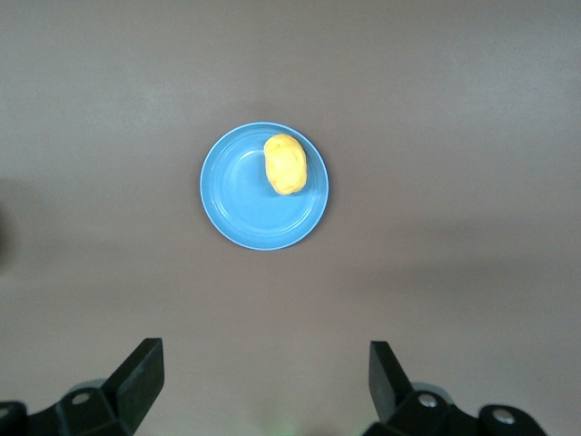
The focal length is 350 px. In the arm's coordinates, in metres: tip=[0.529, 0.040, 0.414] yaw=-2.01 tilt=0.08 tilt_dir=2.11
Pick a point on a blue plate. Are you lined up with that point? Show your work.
Blue plate: pixel (259, 218)
Going straight down, the gripper lands at: (294, 210)
Error right in the picture: about -0.057 m
Error up in the picture: about -0.012 m
Picture right, in the arm's axes = (cos(yaw), sin(yaw)) = (cos(-2.01), sin(-2.01)) = (-0.425, -0.905)
Picture up, in the arm's axes = (-sin(yaw), cos(yaw)) = (0.905, -0.425)
Move = error right * picture right + error up * picture up = -0.057 * (-0.425, -0.905) + (-0.012) * (0.905, -0.425) = (0.013, 0.057) m
Target = tip + move = (0.529, 0.040) + (0.013, 0.057) = (0.542, 0.097) m
Distance to move = sqrt(0.013^2 + 0.057^2) = 0.058 m
Lined up (within 0.02 m)? 0.058 >= 0.02, so no
